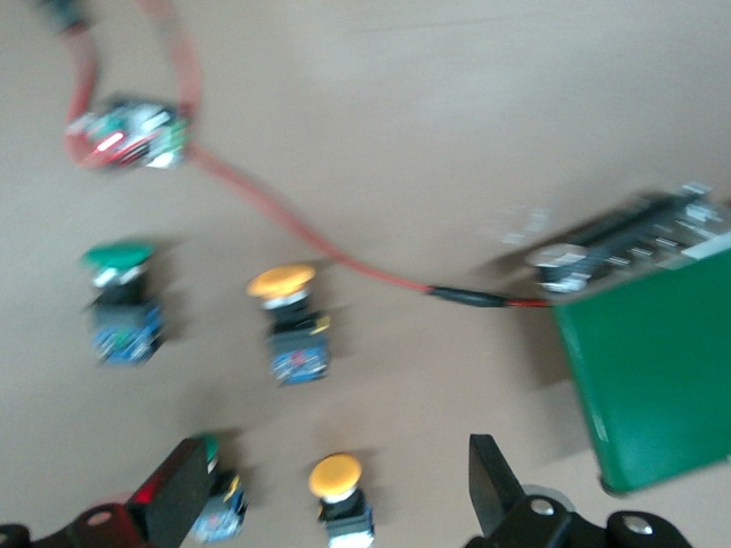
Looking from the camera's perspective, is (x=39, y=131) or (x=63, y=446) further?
(x=63, y=446)

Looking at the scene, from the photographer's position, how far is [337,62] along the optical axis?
0.28m

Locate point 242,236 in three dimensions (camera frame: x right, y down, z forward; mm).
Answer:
(-88, -29, 308)

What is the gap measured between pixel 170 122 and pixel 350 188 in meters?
0.12

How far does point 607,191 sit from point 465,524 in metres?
0.30

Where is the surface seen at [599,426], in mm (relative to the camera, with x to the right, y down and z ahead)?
(150, 96, 286)

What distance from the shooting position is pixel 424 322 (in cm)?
33.2

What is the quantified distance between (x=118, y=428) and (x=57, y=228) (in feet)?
0.52

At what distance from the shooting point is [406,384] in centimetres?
34.6

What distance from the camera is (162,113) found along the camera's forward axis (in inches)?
10.82

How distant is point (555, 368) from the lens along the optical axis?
1.139 ft

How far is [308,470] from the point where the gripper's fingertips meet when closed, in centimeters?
22.6

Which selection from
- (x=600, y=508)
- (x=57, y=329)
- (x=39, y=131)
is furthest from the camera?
(x=600, y=508)

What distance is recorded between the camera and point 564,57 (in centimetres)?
28.5

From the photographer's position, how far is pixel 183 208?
0.987 ft

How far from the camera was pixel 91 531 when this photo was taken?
3.86 inches

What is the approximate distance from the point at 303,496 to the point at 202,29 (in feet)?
1.17

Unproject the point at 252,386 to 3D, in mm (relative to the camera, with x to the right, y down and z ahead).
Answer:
(-90, 83, 341)

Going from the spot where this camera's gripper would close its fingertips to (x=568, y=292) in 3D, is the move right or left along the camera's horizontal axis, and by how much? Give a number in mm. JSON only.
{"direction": "right", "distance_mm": 127}

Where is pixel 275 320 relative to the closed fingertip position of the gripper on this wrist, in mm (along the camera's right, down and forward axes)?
(-53, -34, 138)

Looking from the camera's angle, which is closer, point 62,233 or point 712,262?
point 712,262

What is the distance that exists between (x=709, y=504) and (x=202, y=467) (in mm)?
457

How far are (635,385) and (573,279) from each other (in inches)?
3.30

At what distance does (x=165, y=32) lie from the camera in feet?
0.89

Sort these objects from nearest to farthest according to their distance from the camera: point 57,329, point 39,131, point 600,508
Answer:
point 39,131
point 57,329
point 600,508

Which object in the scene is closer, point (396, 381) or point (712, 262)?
point (712, 262)

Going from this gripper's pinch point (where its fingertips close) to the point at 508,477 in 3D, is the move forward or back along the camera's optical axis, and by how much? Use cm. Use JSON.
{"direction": "back", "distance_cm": 4.5}
